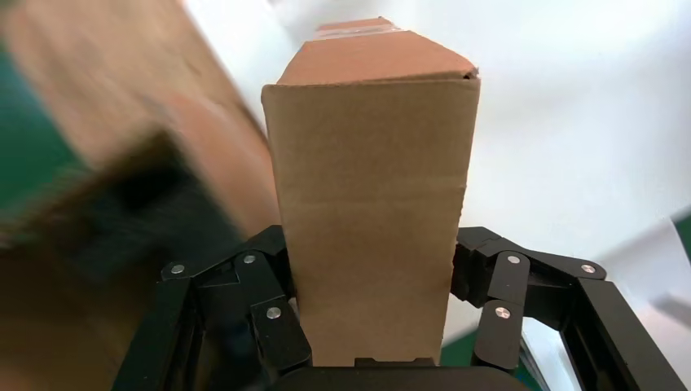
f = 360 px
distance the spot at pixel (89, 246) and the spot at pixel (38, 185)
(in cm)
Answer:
Approx. 10.5 cm.
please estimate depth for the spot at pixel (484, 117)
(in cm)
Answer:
Approx. 44.6 cm.
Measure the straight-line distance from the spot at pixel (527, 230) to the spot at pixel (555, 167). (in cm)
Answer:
Approx. 9.2 cm.
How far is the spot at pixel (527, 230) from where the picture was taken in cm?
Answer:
Approx. 49.4 cm.
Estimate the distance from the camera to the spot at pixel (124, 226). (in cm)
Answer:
Approx. 43.1 cm.
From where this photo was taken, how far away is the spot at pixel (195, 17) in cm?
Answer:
Approx. 39.9 cm.
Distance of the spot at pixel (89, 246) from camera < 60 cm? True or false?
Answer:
True.
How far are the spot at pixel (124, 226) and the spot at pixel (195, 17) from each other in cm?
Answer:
Approx. 26.1 cm.
